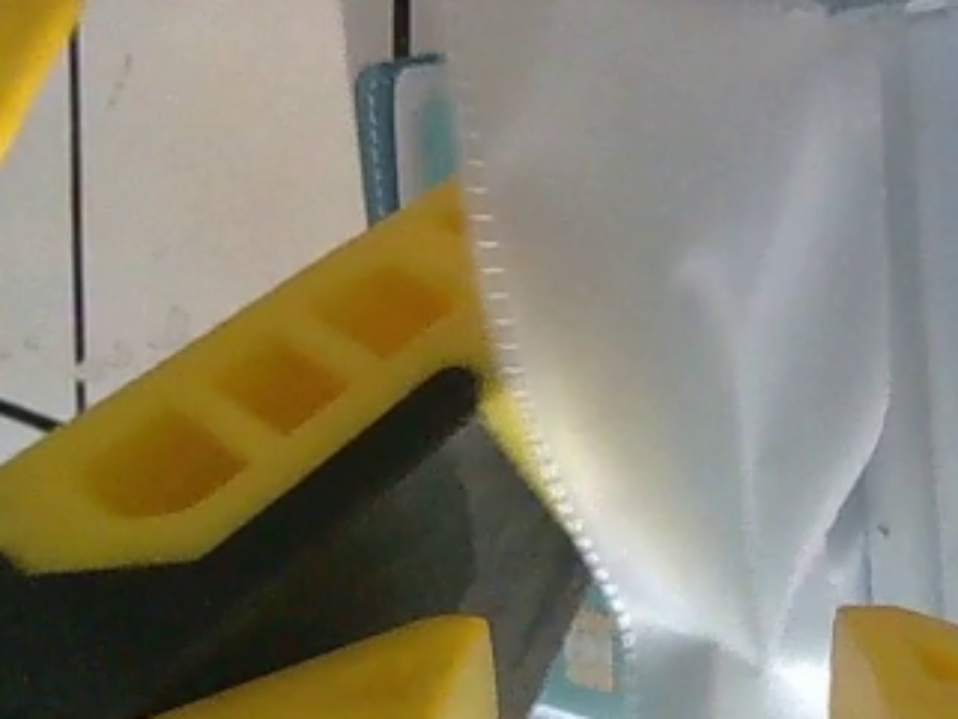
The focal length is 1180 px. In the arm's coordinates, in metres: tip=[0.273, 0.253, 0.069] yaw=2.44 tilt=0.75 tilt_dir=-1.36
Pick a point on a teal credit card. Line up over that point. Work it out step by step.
Teal credit card: pixel (410, 150)
Going straight down, the gripper lands at: (940, 516)
Error right in the image ≈ -0.088 m
Error up in the image ≈ 0.046 m
Image right, in the arm's axes = (cos(yaw), sin(yaw)) = (cos(2.44), sin(2.44)) = (-0.764, 0.645)
Image up, in the arm's axes = (-sin(yaw), cos(yaw)) = (-0.645, -0.764)
Move = error right * image right + error up * image up = -0.088 * (-0.764, 0.645) + 0.046 * (-0.645, -0.764) = (0.038, -0.092) m
Goal = tip + move = (0.273, 0.253) + (0.038, -0.092) = (0.311, 0.161) m
Length of the move = sqrt(0.038^2 + (-0.092)^2) = 0.100 m
Lined up before moving (within 0.02 m)? 0.100 >= 0.02, so no
